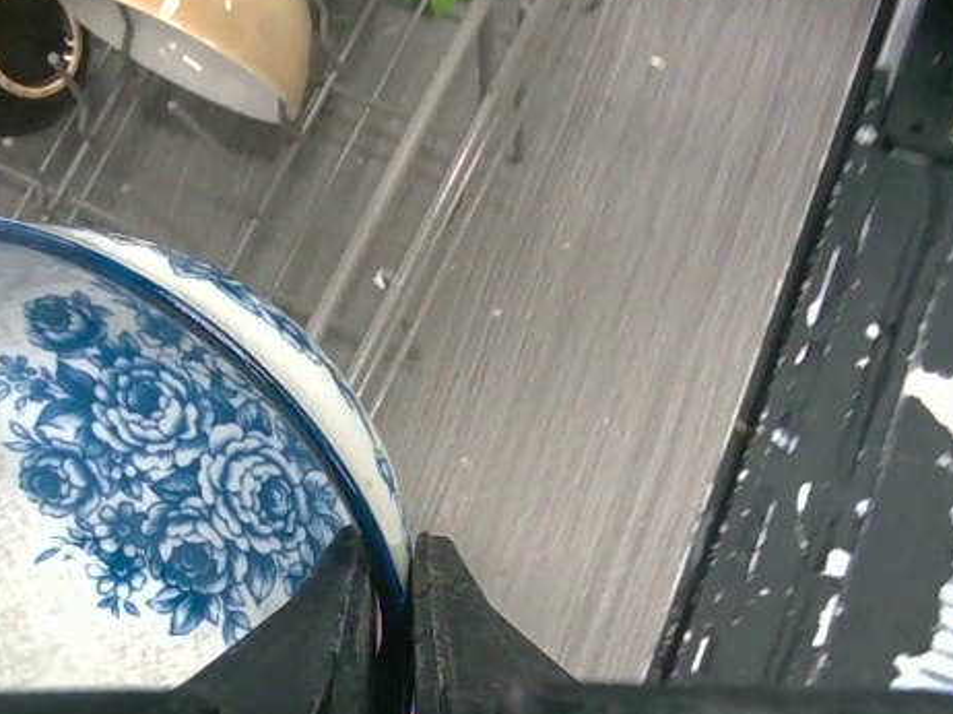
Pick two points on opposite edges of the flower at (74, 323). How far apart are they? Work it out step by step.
Actual size ≈ 1.3 cm
Opposite edges: (29, 330), (103, 320)
Size in pixels = √((103 - 29)² + (330 - 320)²) = 75 px
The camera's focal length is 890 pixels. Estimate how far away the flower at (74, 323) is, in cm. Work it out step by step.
Distance from the camera = focal length · actual size / size in pixels = 890 · 1.3 / 75 = 15.4 cm
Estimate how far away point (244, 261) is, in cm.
47.8
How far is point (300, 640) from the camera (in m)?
0.092
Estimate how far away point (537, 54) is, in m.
0.474
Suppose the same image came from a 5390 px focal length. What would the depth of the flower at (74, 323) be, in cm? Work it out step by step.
Distance from the camera = focal length · actual size / size in pixels = 5390 · 1.3 / 75 = 93.4 cm
